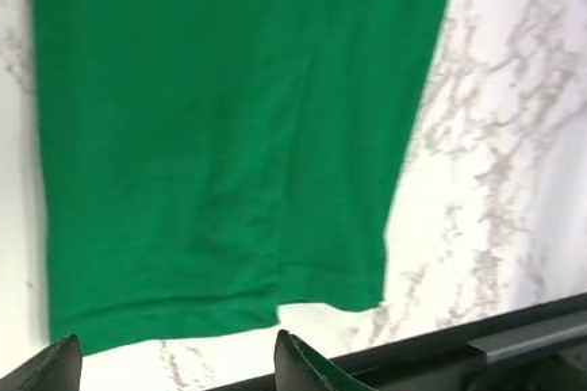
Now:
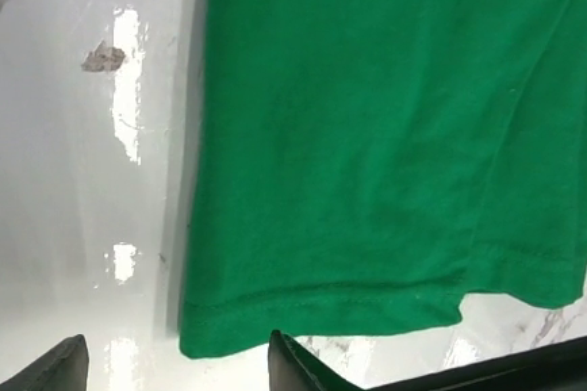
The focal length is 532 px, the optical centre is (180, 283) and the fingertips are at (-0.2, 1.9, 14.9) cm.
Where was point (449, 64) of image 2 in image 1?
[227, 139]
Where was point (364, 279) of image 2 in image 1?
[192, 294]
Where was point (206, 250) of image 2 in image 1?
[58, 278]
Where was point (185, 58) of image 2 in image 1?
[27, 148]
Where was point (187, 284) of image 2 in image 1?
[49, 303]
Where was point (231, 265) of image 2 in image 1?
[81, 288]
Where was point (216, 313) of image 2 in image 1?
[73, 323]
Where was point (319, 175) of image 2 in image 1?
[141, 220]
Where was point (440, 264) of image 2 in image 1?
[251, 280]
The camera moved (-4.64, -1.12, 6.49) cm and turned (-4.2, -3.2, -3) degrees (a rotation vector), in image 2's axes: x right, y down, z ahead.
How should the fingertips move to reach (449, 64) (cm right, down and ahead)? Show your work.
In image 1: (227, 139)
Lens distortion: small
Corrected for the turn = (227, 139) rotated by (4.2, 3.2, 3) degrees = (267, 99)
Disparity in x = 267 - 449 = -182 px
Pixels from centre = 267 - 180 = 87 px
Depth = (focal length * move right - pixels from centre * move ahead) / disparity = (532 * (-4.64) - 87 * 6.49) / (-182) = (-2468.48 - 564.63) / (-182) = -3033.11 / (-182) = 16.7 cm
Right of the camera ≈ 8.6 cm
Down from the camera ≈ -7.0 cm
From the fingertips = (right, down, depth) - fingertips = (8.6, -7.0, 16.7) - (-0.2, 1.9, 14.9) = (8.8, -8.9, 1.8) cm
Between the fingers? no
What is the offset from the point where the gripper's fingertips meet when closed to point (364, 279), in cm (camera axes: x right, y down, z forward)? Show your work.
In image 1: (192, 294)
Lens distortion: small
Corrected for the turn = (192, 294) rotated by (4.2, 3.2, 3) degrees = (222, 256)
Disparity in x = 222 - 364 = -142 px
Pixels from centre = 222 - 180 = 42 px
Depth = (focal length * move right - pixels from centre * move ahead) / disparity = (532 * (-4.64) - 42 * 6.49) / (-142) = (-2468.48 - 272.58) / (-142) = -2741.06 / (-142) = 19.3 cm
Right of the camera = (x - centre x) * depth / focal length = (364 - 180) * 19.3 / 532 = 6.7 cm
Down from the camera = (y - centre y) * depth / focal length = (279 - 283) * 19.3 / 532 = -0.1 cm
From the fingertips = (right, down, depth) - fingertips = (6.7, -0.1, 19.3) - (-0.2, 1.9, 14.9) = (6.9, -2.0, 4.4) cm
Between the fingers? no
